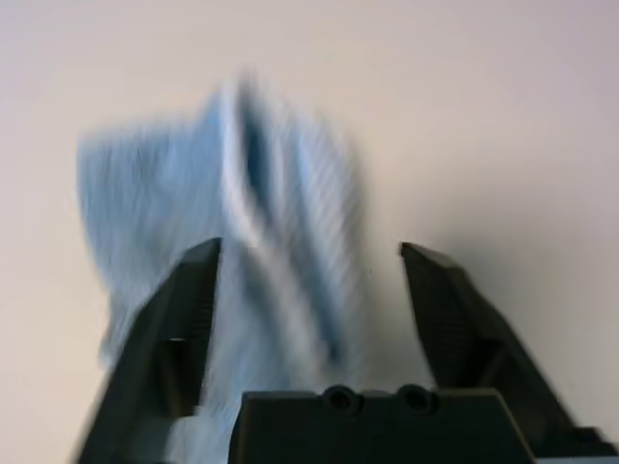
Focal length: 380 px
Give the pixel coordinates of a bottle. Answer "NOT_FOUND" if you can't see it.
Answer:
NOT_FOUND
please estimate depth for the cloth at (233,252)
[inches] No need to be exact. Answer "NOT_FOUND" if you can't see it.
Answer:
roughly 8 in
